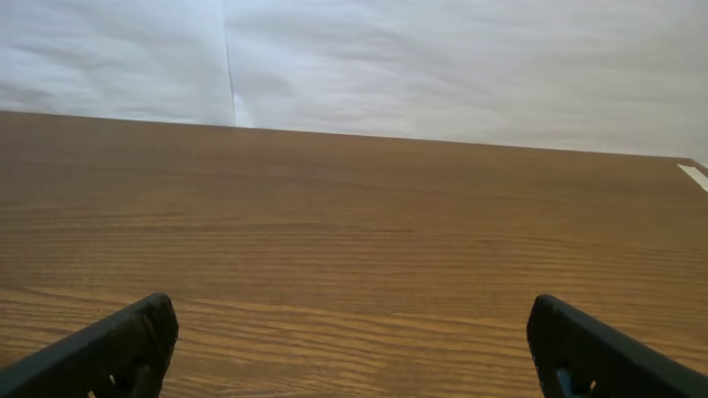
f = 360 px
**Is the point at (227, 81) further away from the camera than the point at (212, 253)?**
yes

**Is the pale wall @ (443, 66) further away from the camera than the point at (120, 195)?**
yes

**Is the point at (142, 239) further away from the camera than the point at (583, 111)?**
no

**Is the point at (263, 378) further away from the camera than the point at (344, 64)?**
no

**Tell me the distance between the pale wall @ (443, 66) and the point at (227, 81). [cm] A rough figure will do.**
roughly 34 cm

